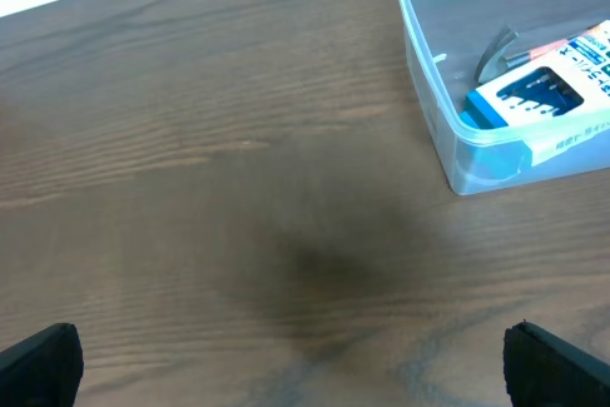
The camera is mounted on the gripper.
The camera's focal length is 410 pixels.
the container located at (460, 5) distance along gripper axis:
39 cm
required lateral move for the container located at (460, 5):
right
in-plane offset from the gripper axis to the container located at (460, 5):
right: 16 cm and up: 7 cm
